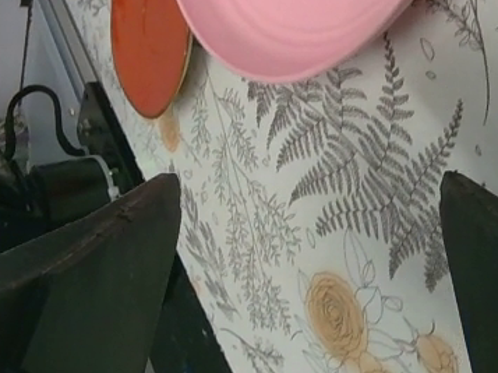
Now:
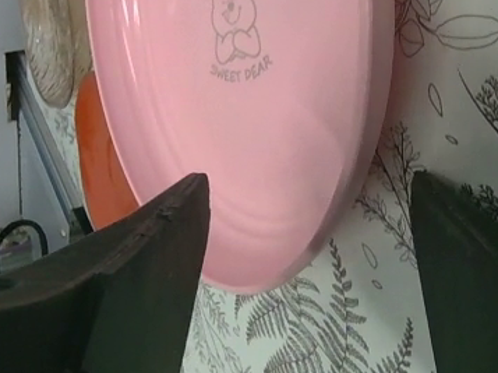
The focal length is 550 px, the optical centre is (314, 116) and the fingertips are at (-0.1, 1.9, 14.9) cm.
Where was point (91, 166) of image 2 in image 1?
[122, 23]
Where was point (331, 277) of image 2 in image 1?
[382, 80]
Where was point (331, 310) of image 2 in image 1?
[377, 113]
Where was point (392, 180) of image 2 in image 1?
out of view
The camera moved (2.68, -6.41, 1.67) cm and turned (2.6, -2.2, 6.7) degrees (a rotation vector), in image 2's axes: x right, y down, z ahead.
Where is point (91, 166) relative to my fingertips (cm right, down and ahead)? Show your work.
In image 1: (122, 23)
Lens distortion: small
Corrected for the turn = (122, 23) rotated by (-2.6, 2.2, -6.7) degrees = (138, 71)
Shift in y = 71 - 166 = -95 px
Pixels from centre = 71 - 116 = -45 px
Depth = (focal length × move down - pixels from centre × move ahead) / shift = (550 × (-6.41) - (-45) × 1.67) / (-95) = (-3525.5 - (-75.15)) / (-95) = -3450.35 / (-95) = 36.3 cm
Right of the camera = (x - centre x) × depth / focal length = (91 - 314) × 36.3 / 550 = -14.7 cm
Down from the camera = (y - centre y) × depth / focal length = (166 - 116) × 36.3 / 550 = 3.3 cm
From the fingertips = (right, down, depth) - fingertips = (-14.7, 3.3, 36.3) - (-0.1, 1.9, 14.9) = (-14.6, 1.4, 21.4) cm
If I closed now, would that point be between the fingertips? no
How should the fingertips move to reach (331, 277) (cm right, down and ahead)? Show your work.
In image 1: (382, 80)
Lens distortion: small
Corrected for the turn = (382, 80) rotated by (-2.6, 2.2, -6.7) degrees = (400, 96)
Shift in y = 96 - 277 = -181 px
Pixels from centre = 96 - 116 = -20 px
Depth = (focal length × move down - pixels from centre × move ahead) / shift = (550 × (-6.41) - (-20) × 1.67) / (-181) = (-3525.5 - (-33.4)) / (-181) = -3492.1 / (-181) = 19.3 cm
Right of the camera = (x - centre x) × depth / focal length = (331 - 314) × 19.3 / 550 = 0.6 cm
Down from the camera = (y - centre y) × depth / focal length = (277 - 116) × 19.3 / 550 = 5.6 cm
From the fingertips = (right, down, depth) - fingertips = (0.6, 5.6, 19.3) - (-0.1, 1.9, 14.9) = (0.7, 3.7, 4.4) cm
If I closed now, would that point be between the fingertips? no
